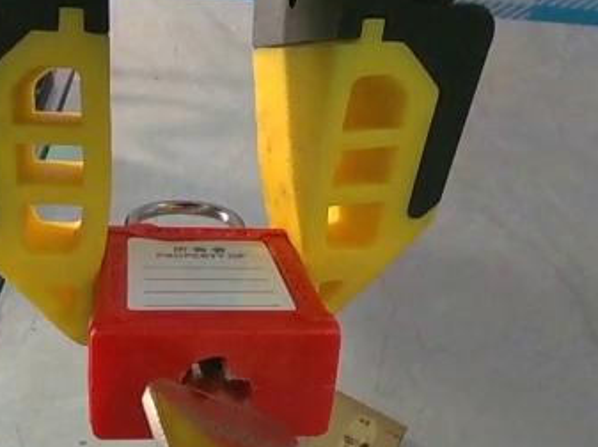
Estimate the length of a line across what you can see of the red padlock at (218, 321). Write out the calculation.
Actual size ≈ 3.8 cm
Edges: (91, 321), (336, 321)
Size in pixels = 336 − 91 = 245 px
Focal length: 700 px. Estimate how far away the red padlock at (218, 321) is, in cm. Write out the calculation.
Distance = focal length × actual size / size in pixels = 700 × 3.8 / 245 = 10.9 cm
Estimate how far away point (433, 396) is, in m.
0.377
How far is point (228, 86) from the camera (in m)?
0.567
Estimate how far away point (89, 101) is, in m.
0.106
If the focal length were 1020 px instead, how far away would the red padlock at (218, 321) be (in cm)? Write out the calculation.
Distance = focal length × actual size / size in pixels = 1020 × 3.8 / 245 = 15.8 cm
